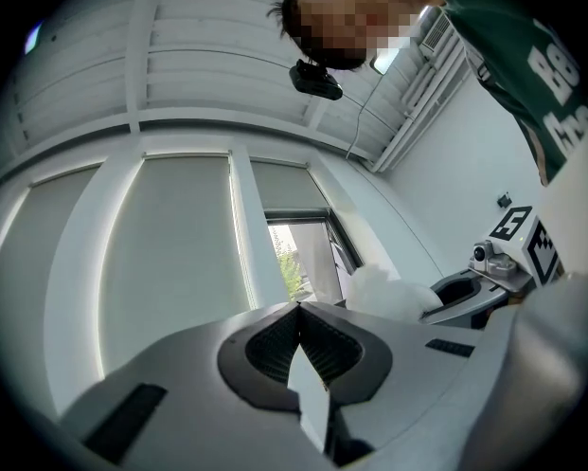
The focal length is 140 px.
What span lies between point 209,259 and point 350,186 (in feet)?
4.04

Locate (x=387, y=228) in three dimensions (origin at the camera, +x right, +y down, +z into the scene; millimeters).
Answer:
(756, -53, 1028)

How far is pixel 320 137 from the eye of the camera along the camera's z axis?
1.37m

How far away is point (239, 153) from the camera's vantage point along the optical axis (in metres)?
0.91

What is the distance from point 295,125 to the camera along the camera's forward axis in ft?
3.88

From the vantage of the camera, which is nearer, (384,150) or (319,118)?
(319,118)

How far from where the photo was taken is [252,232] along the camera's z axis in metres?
0.58

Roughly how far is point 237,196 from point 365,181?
1.40m

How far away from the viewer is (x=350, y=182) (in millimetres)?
1268

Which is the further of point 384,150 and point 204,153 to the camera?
point 384,150

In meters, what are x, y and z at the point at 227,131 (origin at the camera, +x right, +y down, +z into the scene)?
(-0.590, -0.921, 1.037)

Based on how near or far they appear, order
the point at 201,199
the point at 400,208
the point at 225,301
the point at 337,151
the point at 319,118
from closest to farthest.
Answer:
1. the point at 225,301
2. the point at 201,199
3. the point at 319,118
4. the point at 400,208
5. the point at 337,151

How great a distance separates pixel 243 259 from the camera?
0.66 meters

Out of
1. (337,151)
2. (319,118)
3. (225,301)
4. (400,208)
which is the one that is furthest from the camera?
(337,151)

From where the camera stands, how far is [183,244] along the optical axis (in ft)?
2.00

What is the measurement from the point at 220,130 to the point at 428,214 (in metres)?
2.73

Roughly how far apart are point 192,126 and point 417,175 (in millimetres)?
2877

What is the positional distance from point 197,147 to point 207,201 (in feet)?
1.94

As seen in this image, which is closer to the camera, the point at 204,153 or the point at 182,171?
the point at 182,171

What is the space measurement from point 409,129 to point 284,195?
2.24m

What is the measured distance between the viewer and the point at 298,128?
121.4 cm

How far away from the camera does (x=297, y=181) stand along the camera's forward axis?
129.6cm

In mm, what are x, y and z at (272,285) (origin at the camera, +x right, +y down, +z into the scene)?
(-77, 177, 486)
